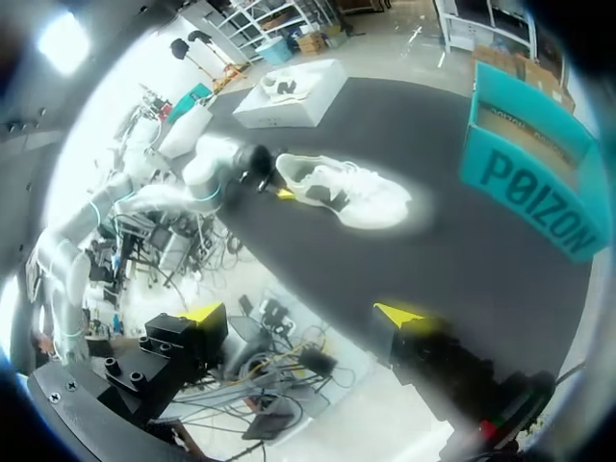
Relative to the camera, point x=231, y=359 sits at a depth of 96.1 cm.
By my estimate, point x=392, y=231 is 36.9 cm from the camera.
In the depth comparison of point x=263, y=73 and point x=446, y=194, the closer one is point x=446, y=194.
The camera sees point x=253, y=402 at a depth of 89.0 cm.
When point x=272, y=164 and point x=422, y=278 are compared by distance to the camera, the closer is point x=422, y=278.
